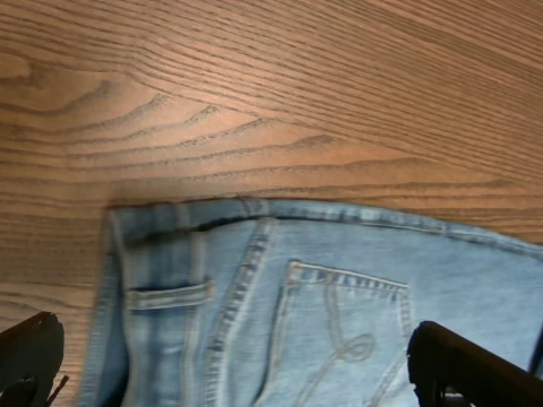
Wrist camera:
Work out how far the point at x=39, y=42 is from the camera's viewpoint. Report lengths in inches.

around 7.1 in

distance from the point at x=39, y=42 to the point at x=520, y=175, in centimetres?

around 38.3 cm

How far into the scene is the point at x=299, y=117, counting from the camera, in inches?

around 9.7 in

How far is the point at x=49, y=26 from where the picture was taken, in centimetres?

around 18.1 cm

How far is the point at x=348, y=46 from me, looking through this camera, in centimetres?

around 25.2 cm

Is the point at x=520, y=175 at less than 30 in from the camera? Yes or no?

yes

